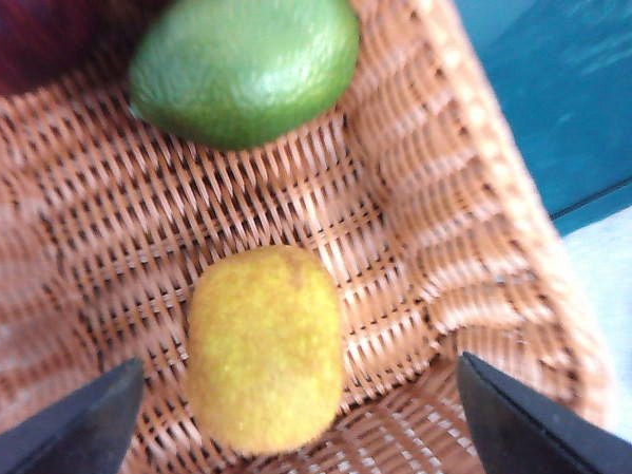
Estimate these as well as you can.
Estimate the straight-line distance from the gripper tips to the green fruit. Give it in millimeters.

95 millimetres.

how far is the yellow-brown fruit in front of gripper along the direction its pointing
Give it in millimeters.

25 millimetres.

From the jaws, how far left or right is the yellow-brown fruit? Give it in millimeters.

13 millimetres left.

